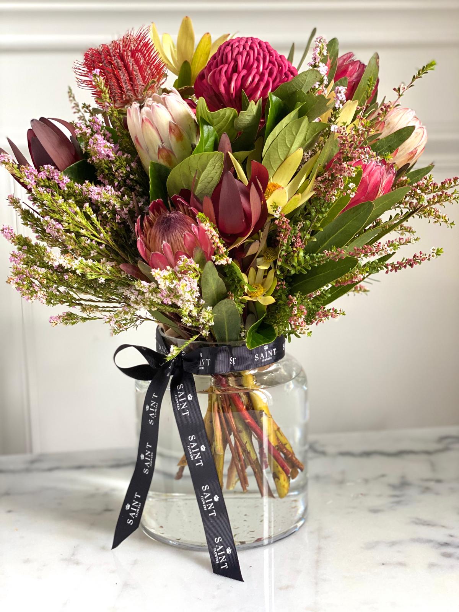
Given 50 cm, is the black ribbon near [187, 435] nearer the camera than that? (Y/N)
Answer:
N
